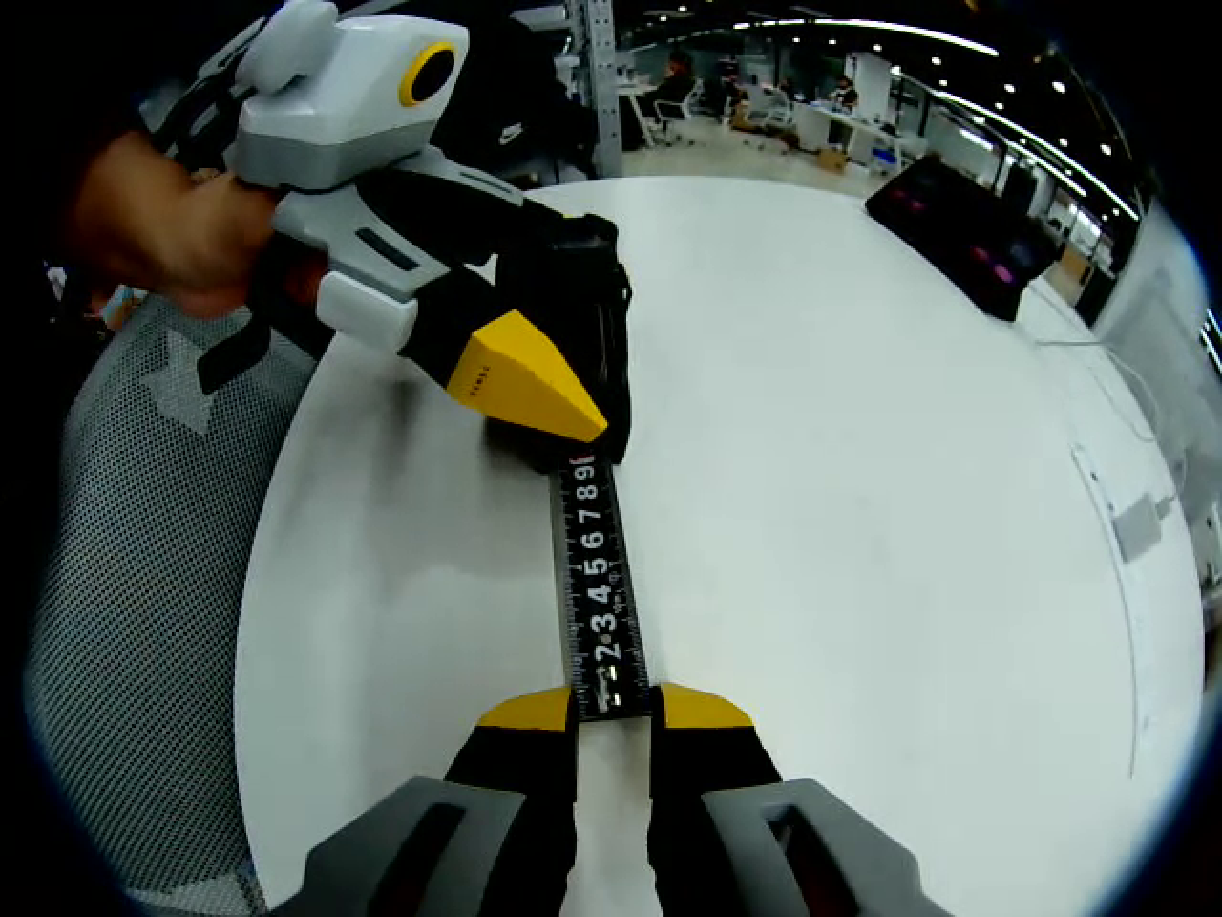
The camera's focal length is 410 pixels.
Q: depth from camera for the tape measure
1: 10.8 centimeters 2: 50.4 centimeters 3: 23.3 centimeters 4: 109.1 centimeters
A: 1
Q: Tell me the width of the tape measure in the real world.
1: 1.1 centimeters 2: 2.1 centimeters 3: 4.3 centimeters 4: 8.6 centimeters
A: 2
